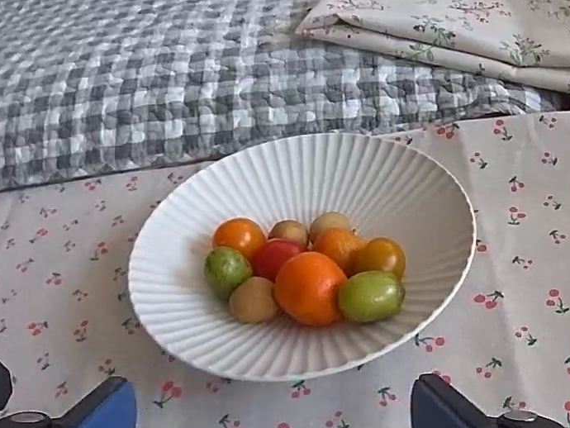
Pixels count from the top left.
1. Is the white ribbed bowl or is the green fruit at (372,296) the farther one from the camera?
white ribbed bowl
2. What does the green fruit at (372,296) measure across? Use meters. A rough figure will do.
0.04
